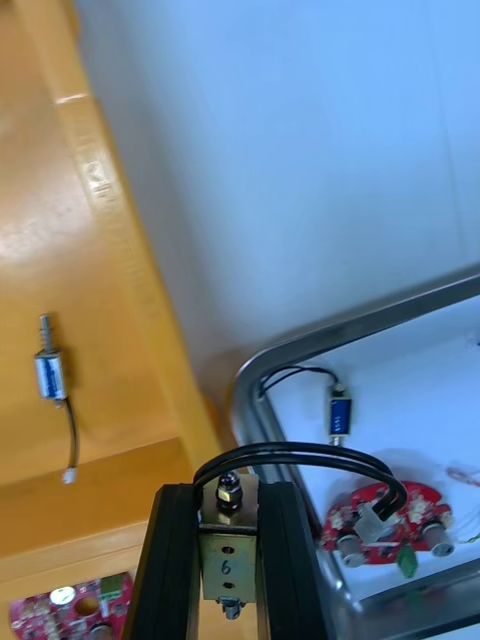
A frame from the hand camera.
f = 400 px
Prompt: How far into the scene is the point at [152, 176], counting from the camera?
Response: 22.5 centimeters

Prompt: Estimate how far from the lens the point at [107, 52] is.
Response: 20.6 centimeters

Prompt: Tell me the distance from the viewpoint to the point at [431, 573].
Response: 31.7 centimeters

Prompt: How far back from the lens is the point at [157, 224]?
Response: 23.3 centimeters

